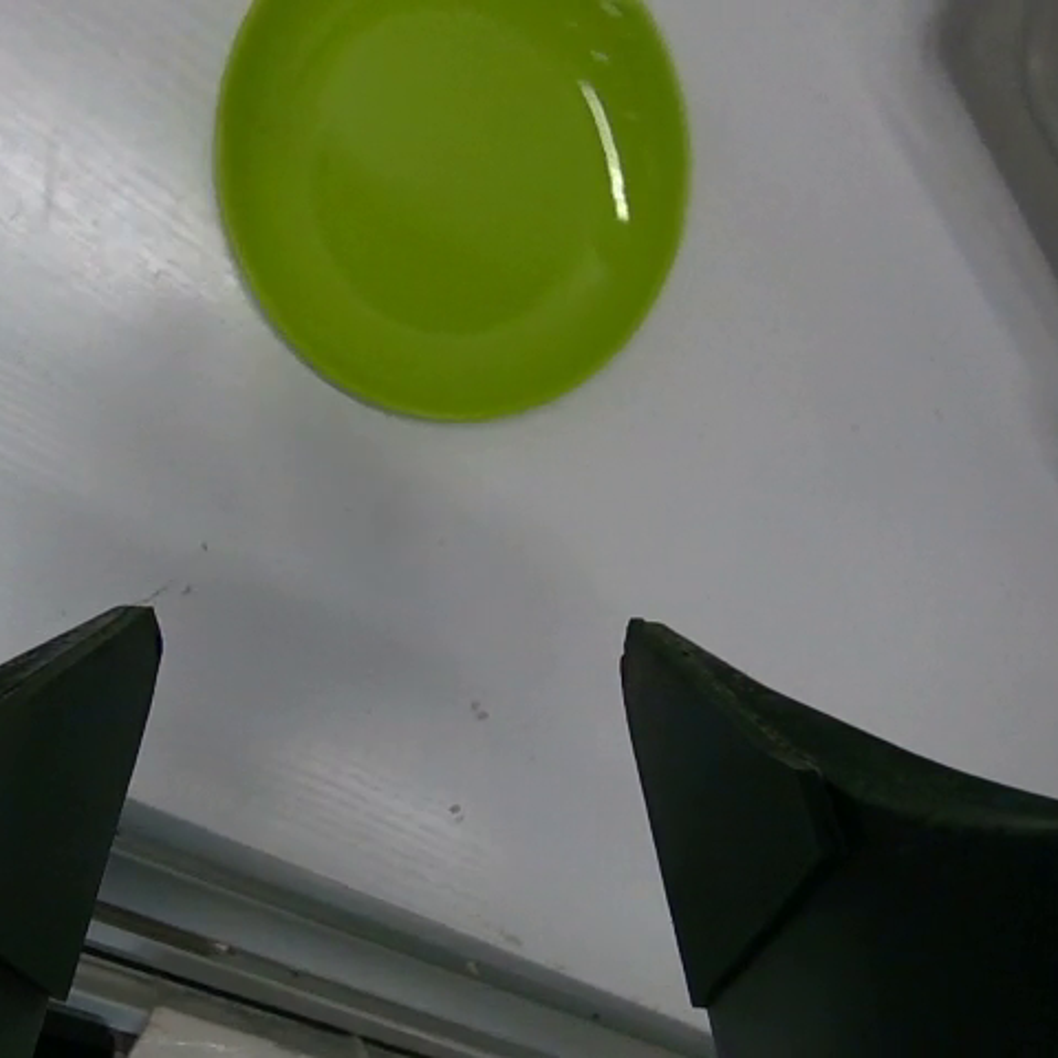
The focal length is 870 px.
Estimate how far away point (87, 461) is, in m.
0.266
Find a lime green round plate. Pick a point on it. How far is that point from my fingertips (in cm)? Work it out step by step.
Where the fingertips would meet: pixel (383, 634), depth ≈ 14.9 cm
Lime green round plate: pixel (452, 199), depth ≈ 27.5 cm
Ahead = object depth − fingertip depth = 27.5 − 14.9 = 12.6 cm
Right of the fingertips ≈ 1.7 cm
Down from the fingertips ≈ -12.4 cm
Straight-line distance = √(ahead² + right² + down²) = √(12.6² + 1.7² + (-12.4)²) = 17.8 cm
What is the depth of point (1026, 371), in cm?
35.6
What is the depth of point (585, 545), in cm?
31.8
